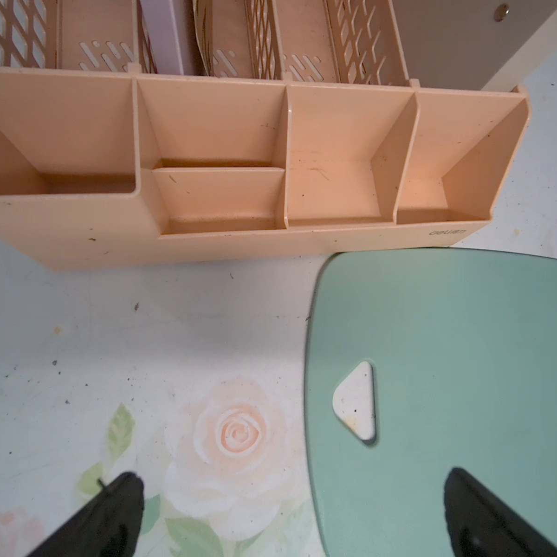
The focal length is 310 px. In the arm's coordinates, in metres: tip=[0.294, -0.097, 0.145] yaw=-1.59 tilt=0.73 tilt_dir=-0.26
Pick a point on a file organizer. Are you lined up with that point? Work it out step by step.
File organizer: at (233, 241)
Spot straight below the gripper: (257, 410)
Gap right in the picture: about -0.021 m
Gap up in the picture: about 0.105 m
Picture right, in the arm's axes = (cos(yaw), sin(yaw)) = (cos(-1.59), sin(-1.59)) = (-0.019, -1.000)
Picture up, in the arm's axes = (-sin(yaw), cos(yaw)) = (1.000, -0.019)
Move = gap right * picture right + gap up * picture up = -0.021 * (-0.019, -1.000) + 0.105 * (1.000, -0.019) = (0.105, 0.019) m
Target = tip + move = (0.294, -0.097) + (0.105, 0.019) = (0.399, -0.078) m
Length of the move = sqrt(0.105^2 + 0.019^2) = 0.107 m
Lined up (within 0.02 m)? 0.107 >= 0.02, so no
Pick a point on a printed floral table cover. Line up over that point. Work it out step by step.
Printed floral table cover: at (1, 314)
Spot straight below the gripper: (257, 410)
Gap right in the picture: about -0.170 m
Gap up in the picture: about 0.062 m
Picture right, in the arm's axes = (cos(yaw), sin(yaw)) = (cos(-1.59), sin(-1.59)) = (-0.019, -1.000)
Picture up, in the arm's axes = (-sin(yaw), cos(yaw)) = (1.000, -0.019)
Move = gap right * picture right + gap up * picture up = -0.170 * (-0.019, -1.000) + 0.062 * (1.000, -0.019) = (0.065, 0.169) m
Target = tip + move = (0.294, -0.097) + (0.065, 0.169) = (0.359, 0.072) m
Length of the move = sqrt(0.065^2 + 0.169^2) = 0.181 m
Lined up to begin with (within 0.02 m)? 0.181 >= 0.02, so no
